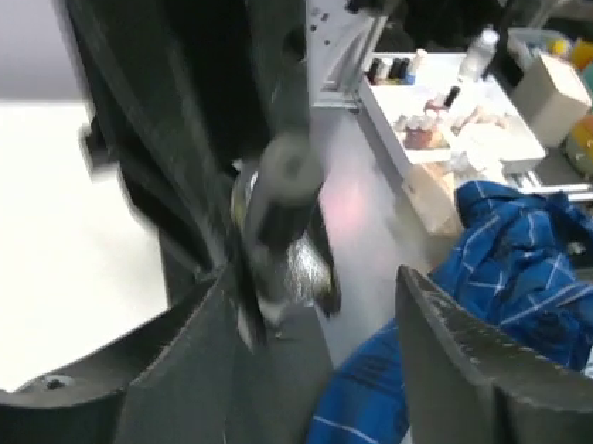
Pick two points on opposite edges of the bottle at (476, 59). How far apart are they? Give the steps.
True size ≈ 9.4 cm
Edges: (466, 81), (491, 30)
Size in pixels = √((491 - 466)² + (81 - 30)²) = 57 px
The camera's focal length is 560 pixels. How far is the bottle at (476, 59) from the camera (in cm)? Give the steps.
Distance = focal length × true size / size in pixels = 560 × 9.4 / 57 = 92.4 cm
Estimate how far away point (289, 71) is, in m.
0.168
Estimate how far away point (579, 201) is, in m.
0.893
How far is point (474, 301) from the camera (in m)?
0.635
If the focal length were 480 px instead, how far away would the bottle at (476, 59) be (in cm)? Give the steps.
Distance = focal length × true size / size in pixels = 480 × 9.4 / 57 = 79.2 cm
